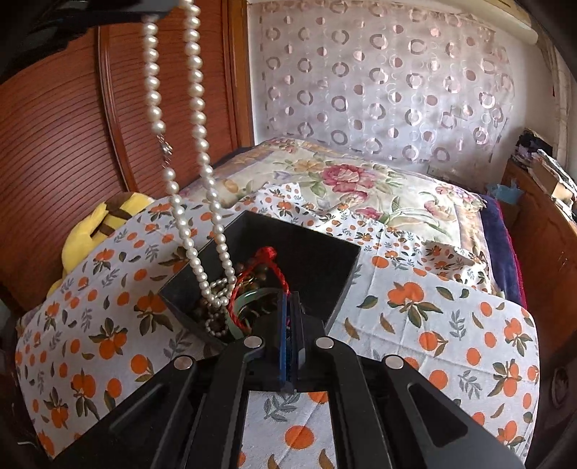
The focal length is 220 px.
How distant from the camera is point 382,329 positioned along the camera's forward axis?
18.5 cm

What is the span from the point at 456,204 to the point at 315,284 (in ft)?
3.376

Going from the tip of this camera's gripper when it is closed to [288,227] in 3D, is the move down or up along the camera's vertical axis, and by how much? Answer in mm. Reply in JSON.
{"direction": "up", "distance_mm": 52}

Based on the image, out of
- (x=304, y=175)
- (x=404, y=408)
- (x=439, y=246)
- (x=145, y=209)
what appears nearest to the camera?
(x=404, y=408)

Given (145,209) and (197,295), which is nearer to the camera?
(197,295)

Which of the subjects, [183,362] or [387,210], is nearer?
[183,362]

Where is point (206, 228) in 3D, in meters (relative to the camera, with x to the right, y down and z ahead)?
(-0.117, -0.021, 0.308)

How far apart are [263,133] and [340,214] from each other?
1.783 metres

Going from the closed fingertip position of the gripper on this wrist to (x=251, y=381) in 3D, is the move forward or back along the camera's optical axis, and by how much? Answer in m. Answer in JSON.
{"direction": "back", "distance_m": 0.064}

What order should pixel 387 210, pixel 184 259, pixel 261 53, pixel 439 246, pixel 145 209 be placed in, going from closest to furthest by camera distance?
pixel 184 259, pixel 145 209, pixel 439 246, pixel 387 210, pixel 261 53

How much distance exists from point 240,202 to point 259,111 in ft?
5.698

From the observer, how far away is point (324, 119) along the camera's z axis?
1.767m

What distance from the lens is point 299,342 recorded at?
0.078 metres

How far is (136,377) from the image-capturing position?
0.145 meters

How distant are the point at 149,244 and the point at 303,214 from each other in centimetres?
50.2

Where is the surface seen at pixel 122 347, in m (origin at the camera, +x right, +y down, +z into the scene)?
(-0.172, 0.109, 0.166)

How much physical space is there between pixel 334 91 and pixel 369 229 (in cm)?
150.9

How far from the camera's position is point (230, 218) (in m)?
0.321

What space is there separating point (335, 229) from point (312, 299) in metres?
0.530

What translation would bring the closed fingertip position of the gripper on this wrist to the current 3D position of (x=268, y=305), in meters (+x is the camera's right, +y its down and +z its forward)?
(-0.018, 0.019, 0.064)

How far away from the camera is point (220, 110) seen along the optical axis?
1.021m

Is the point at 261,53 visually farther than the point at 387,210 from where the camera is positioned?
Yes

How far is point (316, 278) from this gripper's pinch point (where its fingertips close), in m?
0.093

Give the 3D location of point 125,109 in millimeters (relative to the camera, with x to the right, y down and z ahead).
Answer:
(-612, -505, 557)

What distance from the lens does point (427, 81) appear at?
1116 mm

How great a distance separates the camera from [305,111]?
178.6 centimetres

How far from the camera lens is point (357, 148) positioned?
1.805 meters
